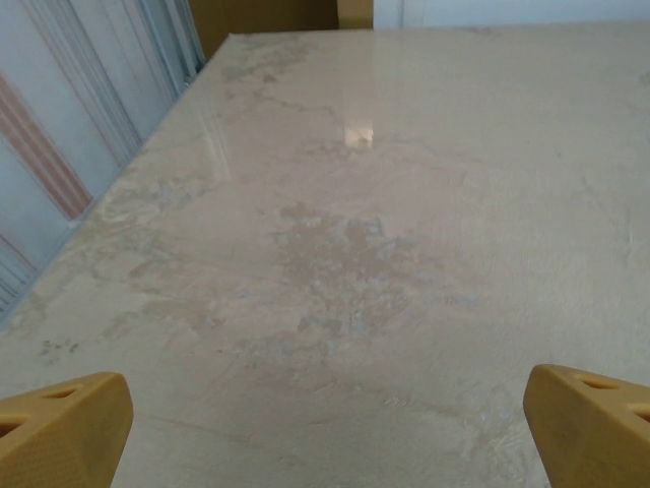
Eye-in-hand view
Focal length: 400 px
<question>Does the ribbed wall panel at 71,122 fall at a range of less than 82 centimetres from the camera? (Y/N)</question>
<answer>Y</answer>
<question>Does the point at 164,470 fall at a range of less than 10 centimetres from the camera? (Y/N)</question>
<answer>N</answer>
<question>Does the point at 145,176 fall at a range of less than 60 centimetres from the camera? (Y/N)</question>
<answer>Y</answer>
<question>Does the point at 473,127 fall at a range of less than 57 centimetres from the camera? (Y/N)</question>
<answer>Y</answer>
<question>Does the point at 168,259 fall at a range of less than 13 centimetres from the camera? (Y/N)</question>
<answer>N</answer>
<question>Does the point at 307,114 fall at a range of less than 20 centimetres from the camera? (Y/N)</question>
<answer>N</answer>
